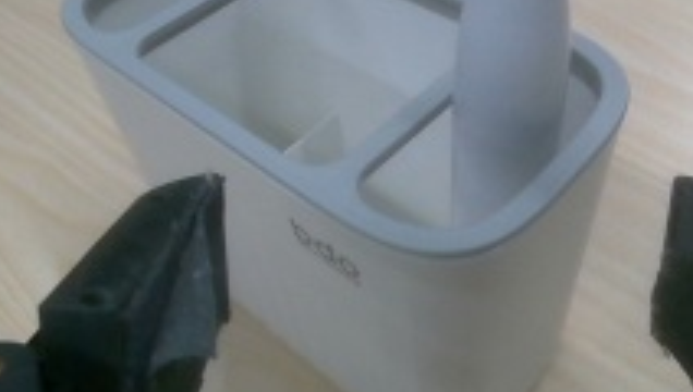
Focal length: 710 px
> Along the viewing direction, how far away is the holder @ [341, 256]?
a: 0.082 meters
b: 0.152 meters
b
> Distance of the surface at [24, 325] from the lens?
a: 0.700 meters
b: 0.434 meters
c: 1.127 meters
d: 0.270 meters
d
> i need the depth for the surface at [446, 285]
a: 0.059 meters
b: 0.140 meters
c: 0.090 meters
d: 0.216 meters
b
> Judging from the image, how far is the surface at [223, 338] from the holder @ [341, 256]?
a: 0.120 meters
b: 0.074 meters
a
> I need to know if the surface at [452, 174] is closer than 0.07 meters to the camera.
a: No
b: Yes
a
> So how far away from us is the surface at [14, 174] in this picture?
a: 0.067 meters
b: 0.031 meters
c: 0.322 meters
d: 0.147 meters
c
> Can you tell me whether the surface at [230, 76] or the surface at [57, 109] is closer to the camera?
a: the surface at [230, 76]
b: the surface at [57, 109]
a
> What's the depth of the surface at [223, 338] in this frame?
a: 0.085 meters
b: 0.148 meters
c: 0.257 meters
c
